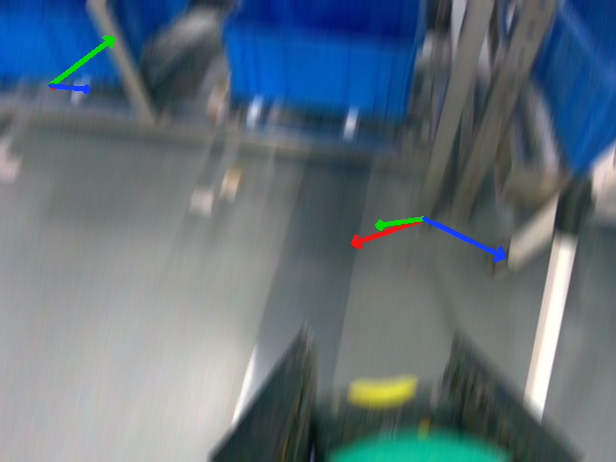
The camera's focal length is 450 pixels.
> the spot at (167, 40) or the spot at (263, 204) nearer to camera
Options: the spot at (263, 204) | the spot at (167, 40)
the spot at (263, 204)
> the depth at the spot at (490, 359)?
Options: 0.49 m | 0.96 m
0.96 m
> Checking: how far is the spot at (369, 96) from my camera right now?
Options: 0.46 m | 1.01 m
1.01 m
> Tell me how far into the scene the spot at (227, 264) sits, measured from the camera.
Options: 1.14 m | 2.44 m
1.14 m
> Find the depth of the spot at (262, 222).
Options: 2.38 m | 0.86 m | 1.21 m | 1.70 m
1.21 m
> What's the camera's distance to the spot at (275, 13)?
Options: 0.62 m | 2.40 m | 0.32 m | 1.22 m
1.22 m
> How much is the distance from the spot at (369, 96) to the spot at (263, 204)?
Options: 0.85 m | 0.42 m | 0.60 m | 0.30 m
0.42 m
